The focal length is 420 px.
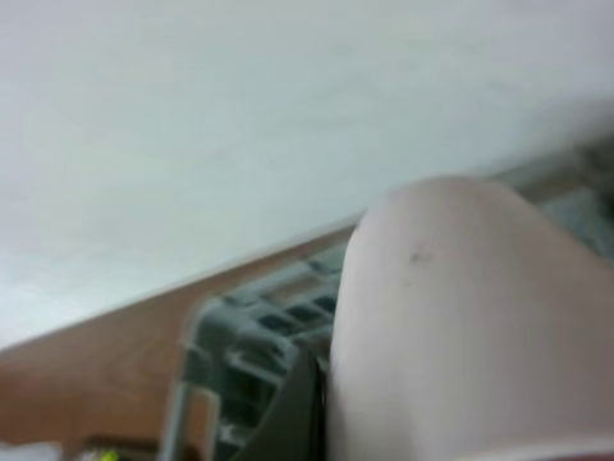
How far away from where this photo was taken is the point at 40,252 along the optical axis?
569 mm

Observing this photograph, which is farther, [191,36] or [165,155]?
[165,155]

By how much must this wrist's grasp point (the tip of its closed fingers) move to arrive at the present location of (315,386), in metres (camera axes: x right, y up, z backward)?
(-0.002, 0.007, 0.023)

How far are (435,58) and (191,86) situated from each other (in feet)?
0.596

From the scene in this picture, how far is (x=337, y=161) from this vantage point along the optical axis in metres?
0.372

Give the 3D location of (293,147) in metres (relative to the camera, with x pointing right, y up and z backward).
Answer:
(-0.011, 0.072, -0.363)

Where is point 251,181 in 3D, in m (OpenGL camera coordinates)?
(-0.054, 0.048, -0.407)

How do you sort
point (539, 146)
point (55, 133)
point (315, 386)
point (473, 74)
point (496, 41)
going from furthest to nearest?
1. point (55, 133)
2. point (539, 146)
3. point (473, 74)
4. point (496, 41)
5. point (315, 386)

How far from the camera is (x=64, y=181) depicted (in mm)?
433

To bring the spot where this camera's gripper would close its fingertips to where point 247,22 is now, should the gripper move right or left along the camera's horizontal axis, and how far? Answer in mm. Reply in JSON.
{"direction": "left", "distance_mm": 43}

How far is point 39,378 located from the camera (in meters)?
0.784

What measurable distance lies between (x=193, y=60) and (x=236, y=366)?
261 millimetres

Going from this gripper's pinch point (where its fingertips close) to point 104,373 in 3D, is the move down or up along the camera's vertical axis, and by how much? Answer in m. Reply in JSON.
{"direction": "down", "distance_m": 0.182}

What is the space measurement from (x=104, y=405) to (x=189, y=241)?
0.286 m

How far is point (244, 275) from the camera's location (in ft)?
1.757

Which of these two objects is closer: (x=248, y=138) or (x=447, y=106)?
(x=447, y=106)

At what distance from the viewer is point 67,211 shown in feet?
1.572

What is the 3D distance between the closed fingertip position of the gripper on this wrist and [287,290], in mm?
248

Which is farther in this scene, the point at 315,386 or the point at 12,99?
the point at 12,99

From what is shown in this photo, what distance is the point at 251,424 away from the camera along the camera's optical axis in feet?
1.224

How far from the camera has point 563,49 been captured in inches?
10.32

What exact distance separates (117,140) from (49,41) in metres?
0.094

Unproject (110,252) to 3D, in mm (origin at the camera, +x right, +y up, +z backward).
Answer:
(-256, -29, -553)

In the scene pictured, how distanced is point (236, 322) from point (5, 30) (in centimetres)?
28.4

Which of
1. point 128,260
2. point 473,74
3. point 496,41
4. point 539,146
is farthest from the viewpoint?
point 128,260

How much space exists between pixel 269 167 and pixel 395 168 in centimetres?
11.6

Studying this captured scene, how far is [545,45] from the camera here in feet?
0.857
